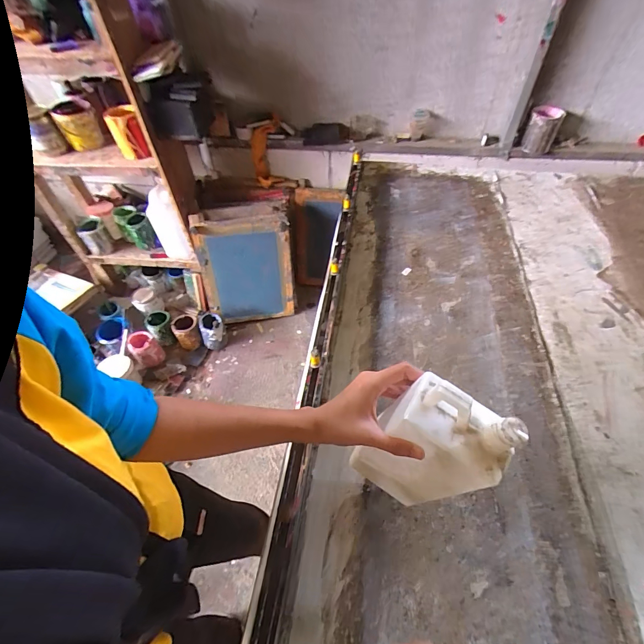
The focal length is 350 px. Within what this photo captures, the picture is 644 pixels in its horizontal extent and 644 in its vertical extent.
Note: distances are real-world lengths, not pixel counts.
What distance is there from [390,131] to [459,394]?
54.49 inches

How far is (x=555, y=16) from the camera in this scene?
43.10 inches

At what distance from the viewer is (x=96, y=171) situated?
4.137ft

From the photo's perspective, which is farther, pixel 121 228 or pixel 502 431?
pixel 121 228

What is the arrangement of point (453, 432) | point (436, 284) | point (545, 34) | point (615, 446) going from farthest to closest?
1. point (545, 34)
2. point (436, 284)
3. point (615, 446)
4. point (453, 432)

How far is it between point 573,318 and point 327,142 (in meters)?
1.131

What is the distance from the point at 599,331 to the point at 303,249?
4.174ft

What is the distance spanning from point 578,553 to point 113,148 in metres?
1.642

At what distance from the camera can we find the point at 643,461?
1.546 feet

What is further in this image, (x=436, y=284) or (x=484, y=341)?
(x=436, y=284)

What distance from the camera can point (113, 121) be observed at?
1172 mm

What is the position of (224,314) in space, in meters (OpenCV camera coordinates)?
(-0.436, -0.032, 1.609)

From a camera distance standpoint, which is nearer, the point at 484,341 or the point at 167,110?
the point at 484,341

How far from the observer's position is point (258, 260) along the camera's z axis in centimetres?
149.3

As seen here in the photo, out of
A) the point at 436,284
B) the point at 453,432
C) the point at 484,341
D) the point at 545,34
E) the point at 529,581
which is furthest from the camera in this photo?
the point at 545,34

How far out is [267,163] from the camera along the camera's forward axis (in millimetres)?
1490

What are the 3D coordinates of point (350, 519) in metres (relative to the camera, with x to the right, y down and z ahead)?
(0.037, 0.251, 0.448)

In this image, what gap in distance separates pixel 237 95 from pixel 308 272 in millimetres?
792

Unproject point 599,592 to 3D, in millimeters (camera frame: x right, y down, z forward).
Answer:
(315, 307, 387)

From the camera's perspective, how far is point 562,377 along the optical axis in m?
0.560

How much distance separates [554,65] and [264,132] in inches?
42.34

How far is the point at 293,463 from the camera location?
465 millimetres

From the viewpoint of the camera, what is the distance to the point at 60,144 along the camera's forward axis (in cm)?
131.0
